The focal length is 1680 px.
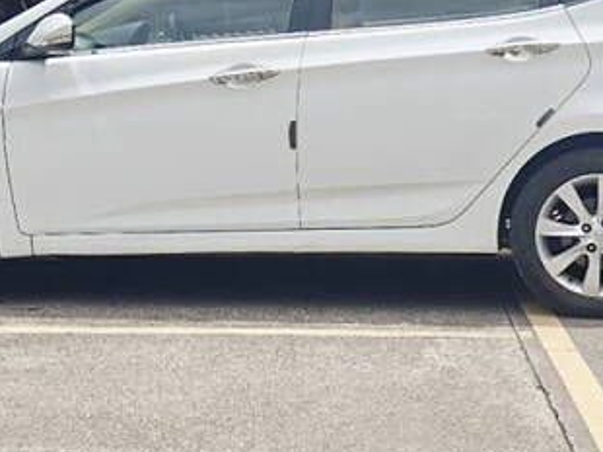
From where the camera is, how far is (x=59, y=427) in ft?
18.0

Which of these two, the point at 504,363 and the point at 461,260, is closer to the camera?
the point at 504,363

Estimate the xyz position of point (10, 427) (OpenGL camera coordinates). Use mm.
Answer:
(-948, -655, -5495)

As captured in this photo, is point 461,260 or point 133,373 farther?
point 461,260

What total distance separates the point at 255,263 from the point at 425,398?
2.56 m

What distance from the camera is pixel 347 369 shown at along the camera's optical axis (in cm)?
625

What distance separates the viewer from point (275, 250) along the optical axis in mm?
7140

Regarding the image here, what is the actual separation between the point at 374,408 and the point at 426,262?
8.97ft

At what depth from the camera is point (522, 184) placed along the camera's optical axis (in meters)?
7.04

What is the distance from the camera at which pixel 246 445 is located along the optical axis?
17.4 ft

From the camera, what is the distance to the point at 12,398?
5.85 m

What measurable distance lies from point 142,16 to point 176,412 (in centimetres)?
216

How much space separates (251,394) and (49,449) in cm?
88

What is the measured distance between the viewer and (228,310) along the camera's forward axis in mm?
7249

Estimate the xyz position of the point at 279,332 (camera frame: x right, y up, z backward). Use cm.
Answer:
(-9, -43, -686)

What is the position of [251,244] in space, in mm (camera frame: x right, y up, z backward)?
(-210, -78, -7114)

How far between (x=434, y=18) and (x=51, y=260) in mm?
2447

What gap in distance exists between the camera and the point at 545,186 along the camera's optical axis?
695cm

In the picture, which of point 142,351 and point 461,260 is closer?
point 142,351

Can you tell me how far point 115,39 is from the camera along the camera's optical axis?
7.18 meters

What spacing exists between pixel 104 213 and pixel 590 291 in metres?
2.06
